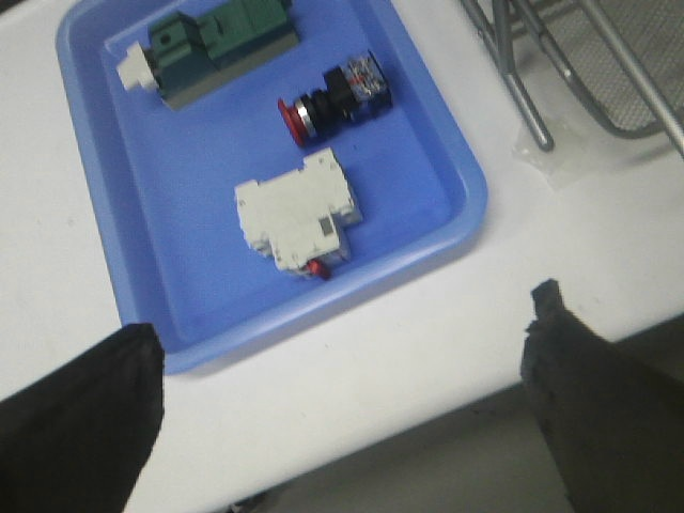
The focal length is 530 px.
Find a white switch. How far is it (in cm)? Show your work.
Location: (294, 214)
Endpoints: (247, 242), (355, 196)
Span in the image = sqrt((355 - 247)^2 + (242 - 196)^2) = 117 px
True span: about 7.5 cm
Distance from the camera = focal length * true span / span in the image = 530 * 7.5 / 117 = 34.0 cm
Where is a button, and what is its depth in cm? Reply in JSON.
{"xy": [333, 95], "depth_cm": 36.0}
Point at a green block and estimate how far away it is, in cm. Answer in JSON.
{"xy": [219, 45], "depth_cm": 38.3}
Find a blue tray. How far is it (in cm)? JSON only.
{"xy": [449, 160], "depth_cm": 33.3}
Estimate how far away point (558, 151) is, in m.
0.344
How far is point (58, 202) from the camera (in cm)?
42.5
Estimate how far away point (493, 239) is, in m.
0.338
